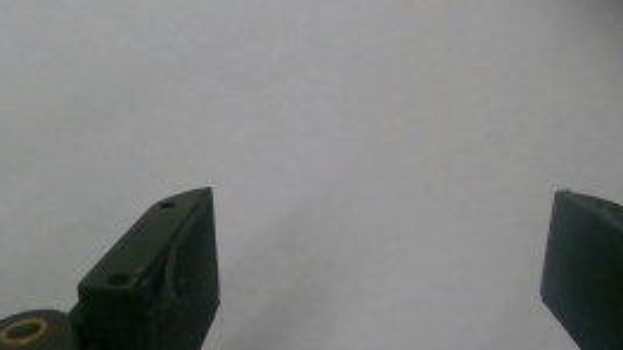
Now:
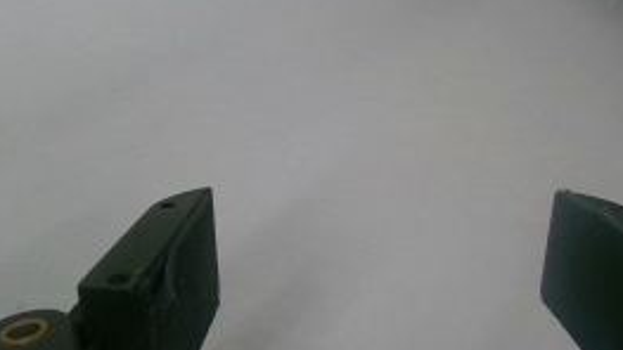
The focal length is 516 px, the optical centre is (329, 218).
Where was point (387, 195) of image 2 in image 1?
[389, 196]
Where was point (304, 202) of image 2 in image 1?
[305, 204]
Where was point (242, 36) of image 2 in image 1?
[243, 39]
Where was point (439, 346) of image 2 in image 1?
[442, 348]
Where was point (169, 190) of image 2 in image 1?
[169, 191]
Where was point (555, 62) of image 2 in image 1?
[557, 62]
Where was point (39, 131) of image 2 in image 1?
[40, 136]
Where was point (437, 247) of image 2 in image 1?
[439, 248]
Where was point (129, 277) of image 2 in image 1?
on the gripper
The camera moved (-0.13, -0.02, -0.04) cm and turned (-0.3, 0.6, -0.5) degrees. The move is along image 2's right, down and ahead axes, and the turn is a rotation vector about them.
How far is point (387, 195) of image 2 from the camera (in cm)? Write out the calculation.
Match in image 1: (389, 196)
Lens distortion: small
With the camera's turn undone = (389, 196) rotated by (0.3, -0.6, 0.5) degrees = (384, 194)
Shift in x = 384 - 387 = -3 px, too small to triangulate
Depth by eye ≈ 19.0 cm
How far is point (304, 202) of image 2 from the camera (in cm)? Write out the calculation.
Match in image 1: (305, 204)
Lens distortion: small
With the camera's turn undone = (305, 204) rotated by (0.3, -0.6, 0.5) degrees = (300, 201)
Shift in x = 300 - 304 = -4 px, too small to triangulate
Depth by eye ≈ 17.8 cm
